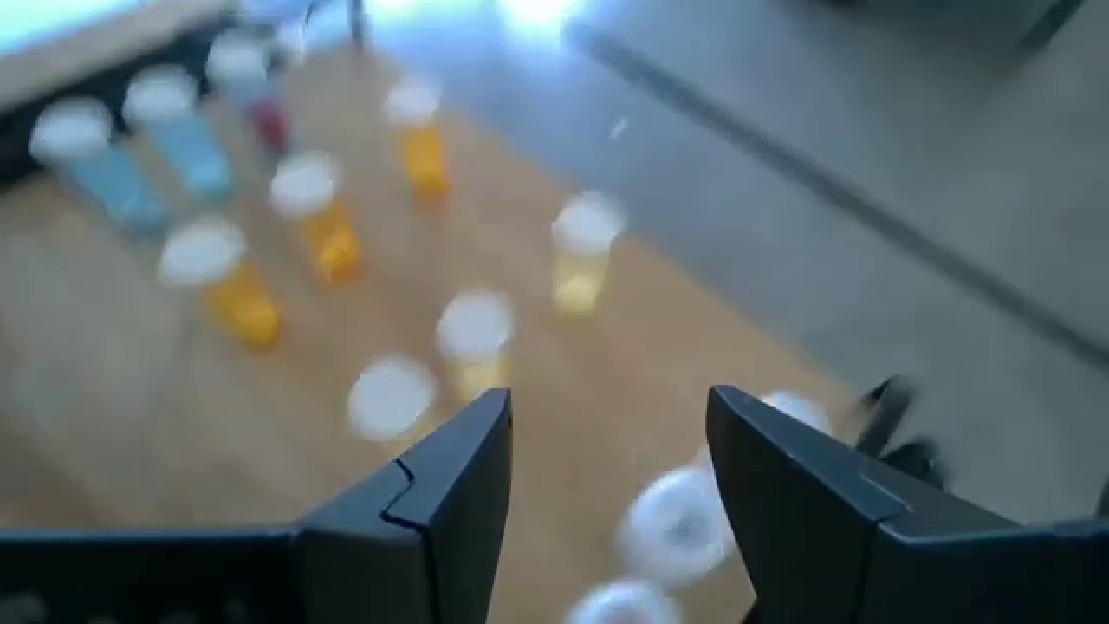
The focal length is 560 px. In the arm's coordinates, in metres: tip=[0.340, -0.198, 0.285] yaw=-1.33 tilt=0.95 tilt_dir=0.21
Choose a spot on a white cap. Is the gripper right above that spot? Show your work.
White cap: at (71, 136)
Spot straight below the gripper: (571, 551)
Error right in the image: about -0.224 m
Error up in the image: about 0.152 m
Image right, in the arm's axes = (cos(yaw), sin(yaw)) = (cos(-1.33), sin(-1.33)) = (0.238, -0.971)
Image up, in the arm's axes = (-sin(yaw), cos(yaw)) = (0.971, 0.238)
Move = error right * image right + error up * image up = -0.224 * (0.238, -0.971) + 0.152 * (0.971, 0.238) = (0.094, 0.254) m
Target = tip + move = (0.340, -0.198) + (0.094, 0.254) = (0.434, 0.056) m
Length of the move = sqrt(0.094^2 + 0.254^2) = 0.271 m
Lined up (within 0.02 m)? 0.271 >= 0.02, so no
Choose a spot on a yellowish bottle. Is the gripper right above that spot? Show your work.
Yellowish bottle: at (201, 266)
Spot straight below the gripper: (571, 551)
Error right in the image: about -0.148 m
Error up in the image: about 0.088 m
Image right, in the arm's axes = (cos(yaw), sin(yaw)) = (cos(-1.33), sin(-1.33)) = (0.238, -0.971)
Image up, in the arm's axes = (-sin(yaw), cos(yaw)) = (0.971, 0.238)
Move = error right * image right + error up * image up = -0.148 * (0.238, -0.971) + 0.088 * (0.971, 0.238) = (0.050, 0.165) m
Target = tip + move = (0.340, -0.198) + (0.050, 0.165) = (0.390, -0.033) m
Length of the move = sqrt(0.050^2 + 0.165^2) = 0.172 m
Lined up (within 0.02 m)? 0.172 >= 0.02, so no
